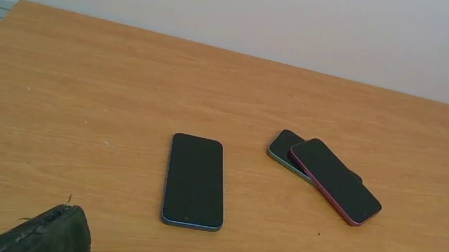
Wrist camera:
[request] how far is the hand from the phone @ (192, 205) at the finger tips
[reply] 381mm from the fingertips.
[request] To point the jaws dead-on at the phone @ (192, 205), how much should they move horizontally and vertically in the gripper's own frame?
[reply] You'd move 92mm left and 245mm down.
